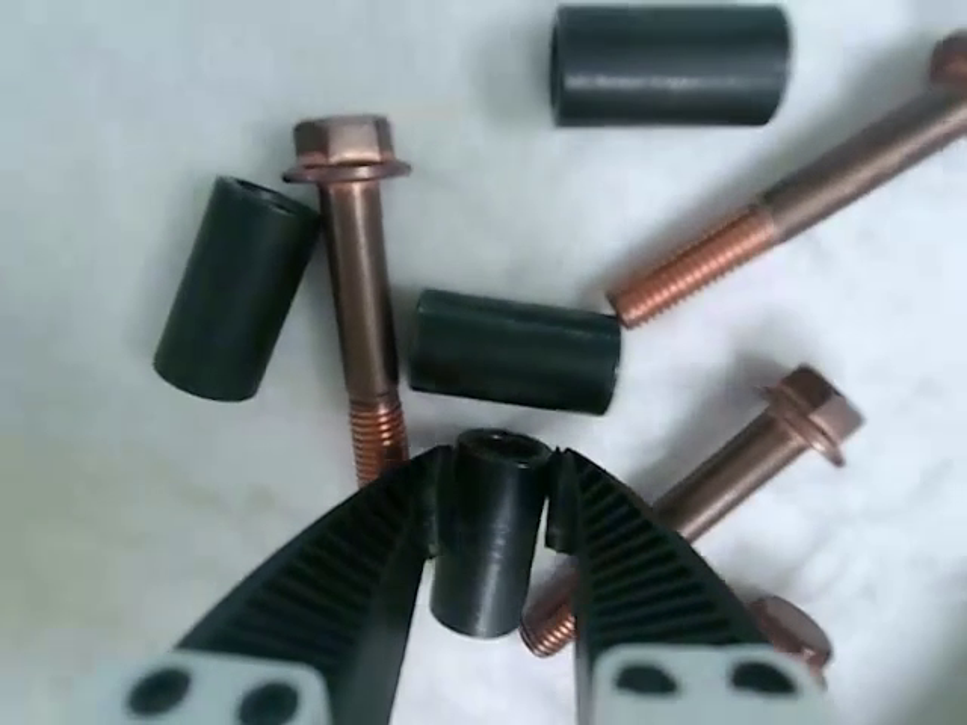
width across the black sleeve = 17 mm
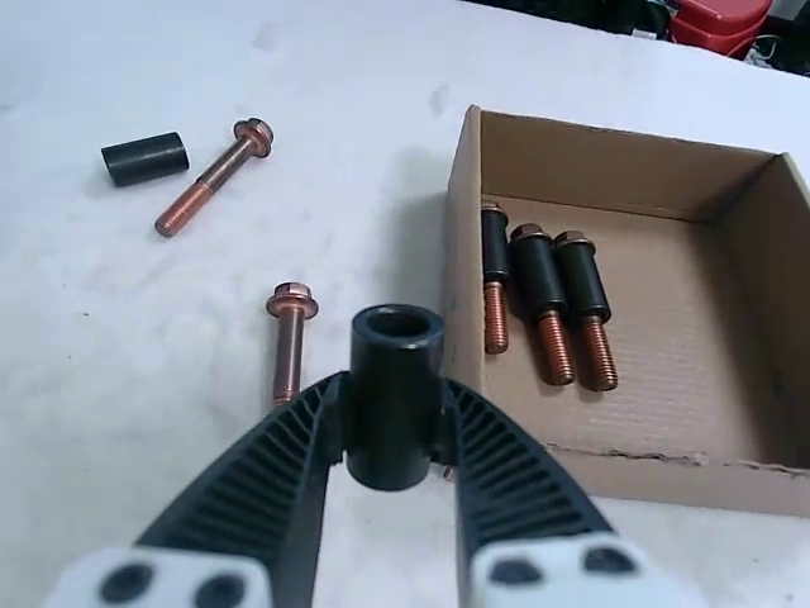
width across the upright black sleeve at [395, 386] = 21 mm
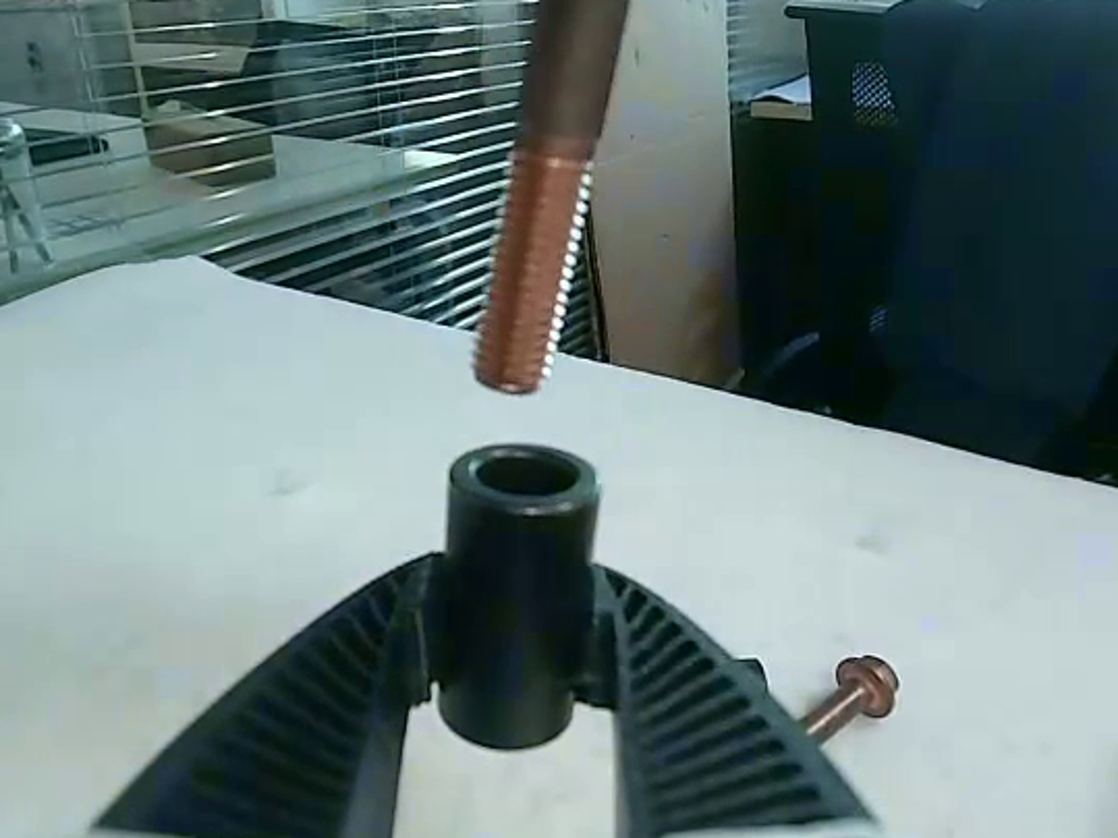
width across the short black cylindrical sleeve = 20 mm
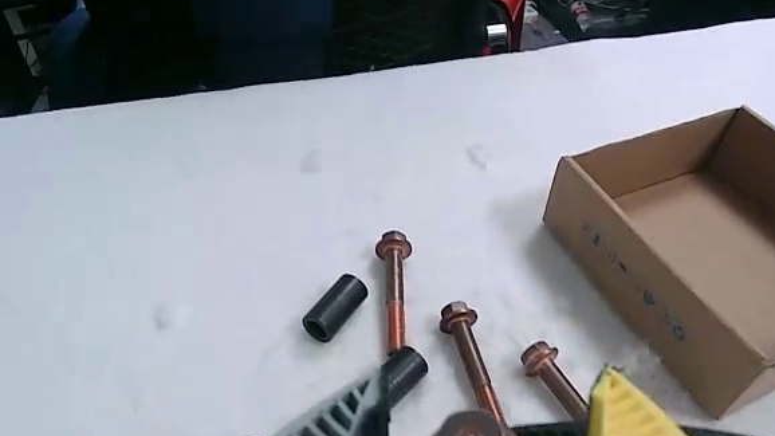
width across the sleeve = 17 mm
